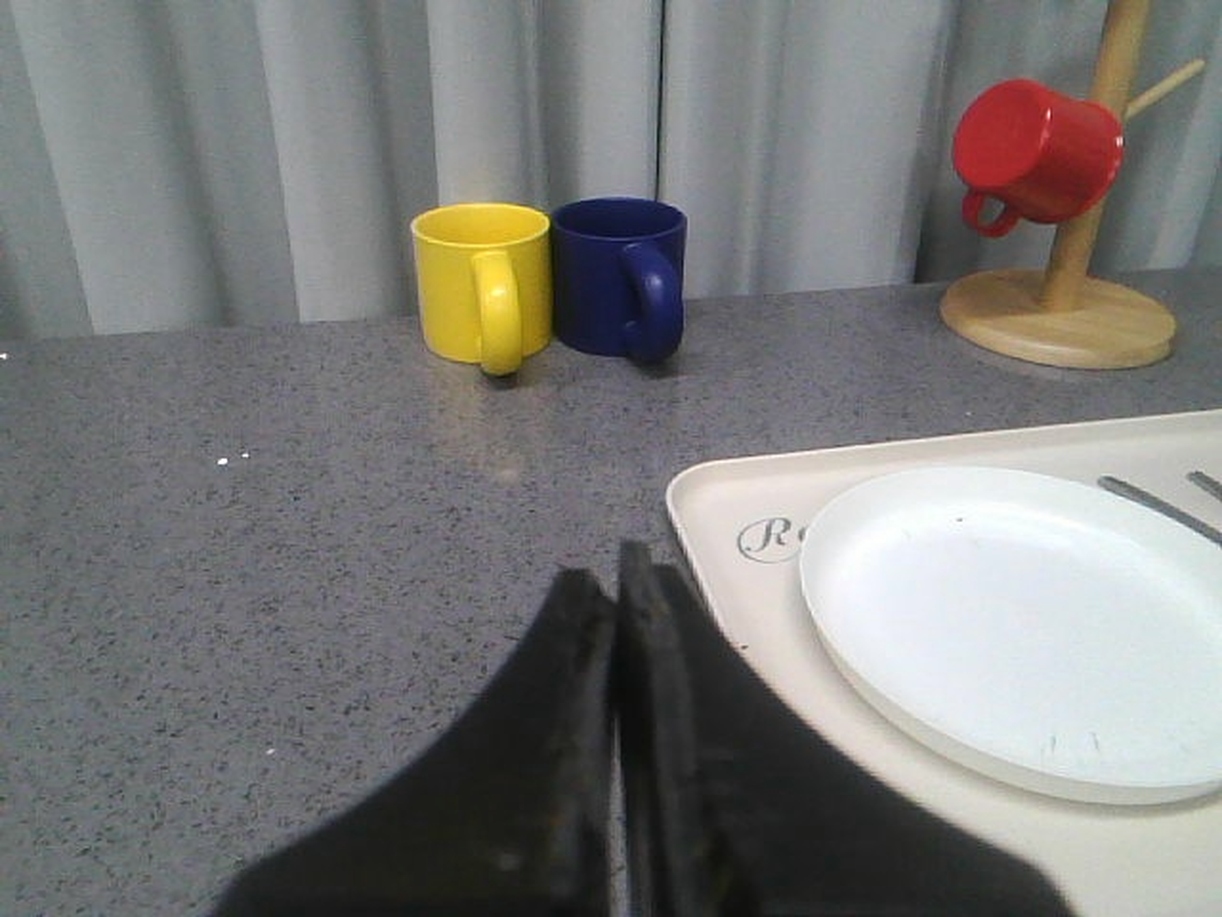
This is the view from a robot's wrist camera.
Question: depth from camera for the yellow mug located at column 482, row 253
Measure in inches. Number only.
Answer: 22.1

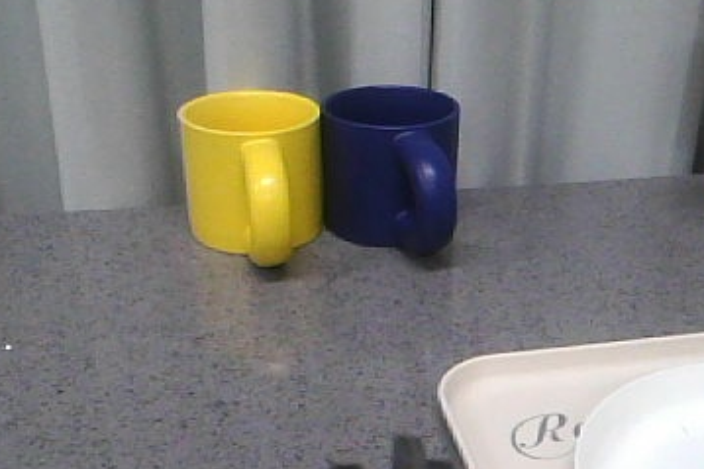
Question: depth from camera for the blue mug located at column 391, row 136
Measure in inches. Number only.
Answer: 22.5

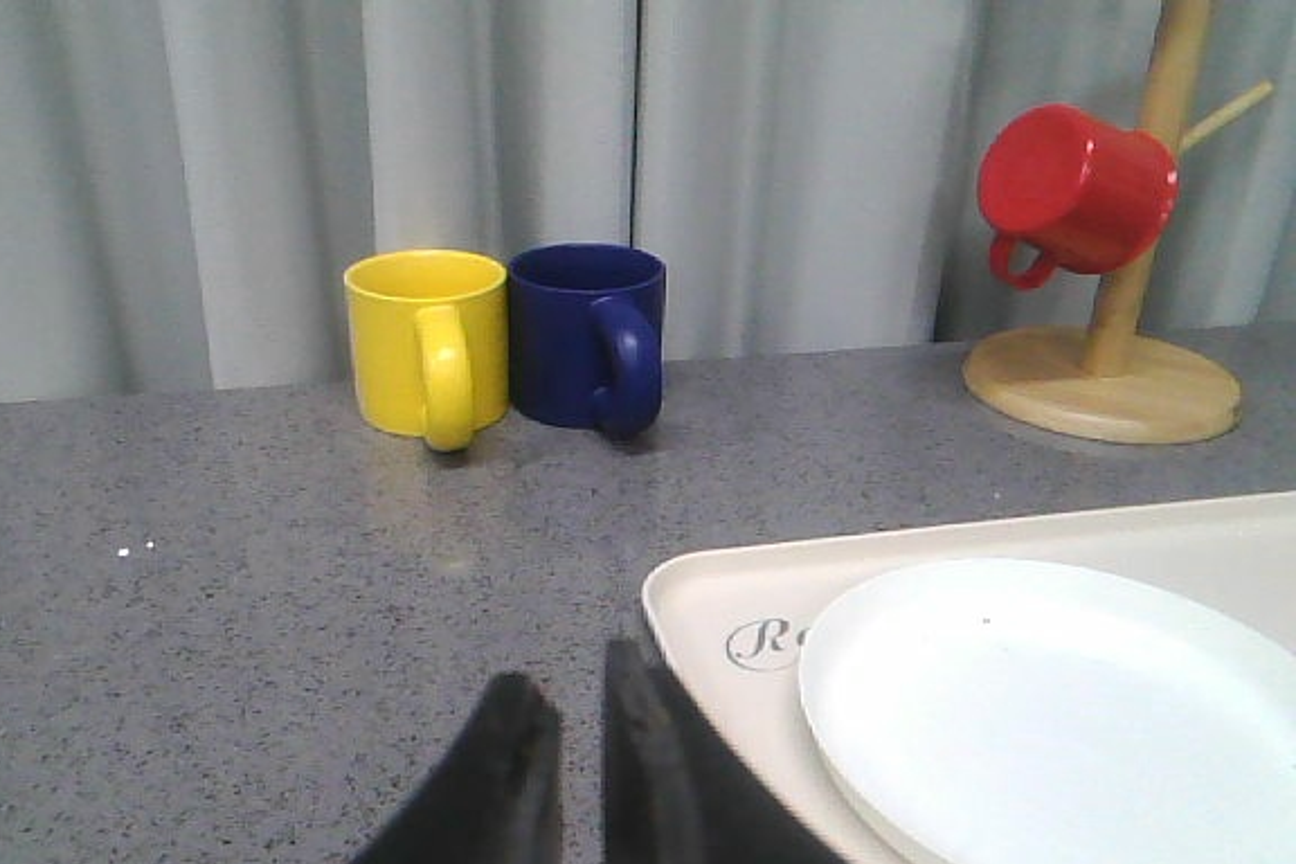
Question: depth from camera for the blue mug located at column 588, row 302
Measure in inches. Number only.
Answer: 22.6

